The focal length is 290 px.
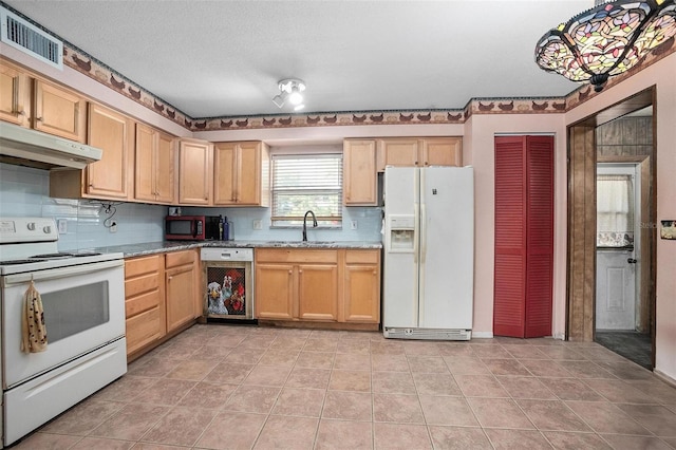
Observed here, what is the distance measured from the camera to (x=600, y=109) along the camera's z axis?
8.30ft

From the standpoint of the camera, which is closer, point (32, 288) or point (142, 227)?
point (32, 288)

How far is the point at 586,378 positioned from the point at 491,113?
2.46 metres

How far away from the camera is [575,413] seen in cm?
180

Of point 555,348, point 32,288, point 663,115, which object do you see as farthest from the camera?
point 555,348

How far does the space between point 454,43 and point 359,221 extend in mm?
2077

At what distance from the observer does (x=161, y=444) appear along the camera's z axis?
1527 millimetres

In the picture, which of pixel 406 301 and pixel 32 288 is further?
pixel 406 301

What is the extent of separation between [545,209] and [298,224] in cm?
274

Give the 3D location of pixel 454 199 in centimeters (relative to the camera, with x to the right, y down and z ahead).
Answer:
(115, -26, 290)

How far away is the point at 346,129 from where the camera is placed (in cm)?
349

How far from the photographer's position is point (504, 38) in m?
2.07

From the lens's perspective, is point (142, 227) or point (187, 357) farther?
point (142, 227)

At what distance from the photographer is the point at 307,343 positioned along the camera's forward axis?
2.83 metres

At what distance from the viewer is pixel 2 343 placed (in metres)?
1.49

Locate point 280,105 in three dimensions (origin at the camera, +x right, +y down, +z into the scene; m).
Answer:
(-0.57, -1.18, 2.90)

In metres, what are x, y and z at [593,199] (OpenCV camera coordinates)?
(2.48, -0.25, 2.86)

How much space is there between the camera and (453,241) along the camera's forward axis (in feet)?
9.56

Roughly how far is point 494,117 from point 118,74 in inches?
142

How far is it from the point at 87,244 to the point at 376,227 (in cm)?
290

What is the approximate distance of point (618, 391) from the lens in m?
2.03

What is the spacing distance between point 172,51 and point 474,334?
3.71 meters

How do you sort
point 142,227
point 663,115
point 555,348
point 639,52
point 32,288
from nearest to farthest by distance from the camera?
point 639,52, point 32,288, point 663,115, point 555,348, point 142,227
